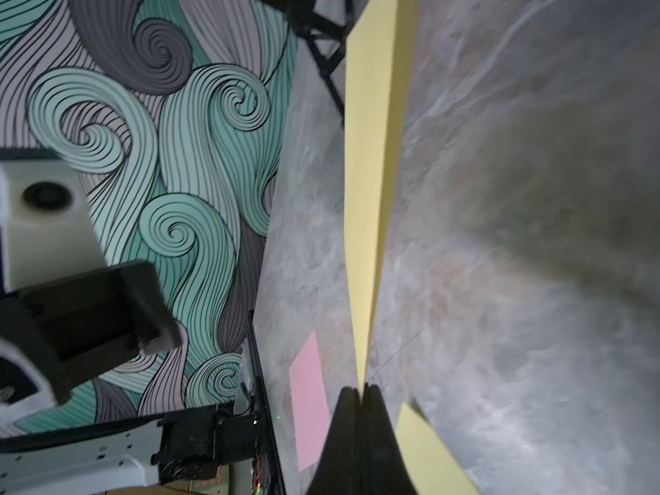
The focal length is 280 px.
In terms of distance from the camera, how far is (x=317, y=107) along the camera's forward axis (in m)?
0.405

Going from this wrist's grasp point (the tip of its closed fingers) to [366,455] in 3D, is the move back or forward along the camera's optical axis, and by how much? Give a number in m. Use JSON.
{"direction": "back", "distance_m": 0.027}

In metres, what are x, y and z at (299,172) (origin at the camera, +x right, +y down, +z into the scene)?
(-0.047, -0.116, 0.465)

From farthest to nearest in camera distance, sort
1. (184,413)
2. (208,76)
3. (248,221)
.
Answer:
1. (248,221)
2. (208,76)
3. (184,413)

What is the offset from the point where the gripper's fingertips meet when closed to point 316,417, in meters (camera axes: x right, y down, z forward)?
(-0.023, 0.126, 0.218)

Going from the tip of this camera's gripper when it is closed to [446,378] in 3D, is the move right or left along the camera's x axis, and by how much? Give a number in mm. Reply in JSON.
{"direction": "right", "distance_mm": 56}

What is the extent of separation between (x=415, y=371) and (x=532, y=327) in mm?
80

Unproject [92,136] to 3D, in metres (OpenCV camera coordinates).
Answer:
(-0.435, -0.191, 0.555)

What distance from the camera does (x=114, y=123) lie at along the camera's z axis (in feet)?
1.833

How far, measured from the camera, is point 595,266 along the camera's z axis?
0.093m

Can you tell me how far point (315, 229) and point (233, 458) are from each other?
0.384m

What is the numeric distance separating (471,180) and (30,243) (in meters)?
0.271

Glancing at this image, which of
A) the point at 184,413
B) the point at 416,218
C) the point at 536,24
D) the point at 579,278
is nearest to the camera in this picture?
the point at 579,278

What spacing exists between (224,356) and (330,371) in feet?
2.020

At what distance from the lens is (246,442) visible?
1.569 ft

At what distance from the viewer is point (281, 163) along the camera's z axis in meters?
0.586

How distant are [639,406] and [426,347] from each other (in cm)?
9.4

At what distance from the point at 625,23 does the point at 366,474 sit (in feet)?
0.522

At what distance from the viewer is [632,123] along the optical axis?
86mm

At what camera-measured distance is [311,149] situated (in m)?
0.416

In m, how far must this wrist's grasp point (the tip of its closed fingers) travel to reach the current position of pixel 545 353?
0.081

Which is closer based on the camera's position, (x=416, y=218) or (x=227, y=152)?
(x=416, y=218)

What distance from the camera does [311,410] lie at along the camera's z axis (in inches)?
12.86

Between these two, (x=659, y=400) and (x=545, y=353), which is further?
(x=545, y=353)

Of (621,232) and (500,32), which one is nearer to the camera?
(621,232)

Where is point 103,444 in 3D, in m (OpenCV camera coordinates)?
(-0.336, 0.275, 0.454)

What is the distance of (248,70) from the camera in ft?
1.974
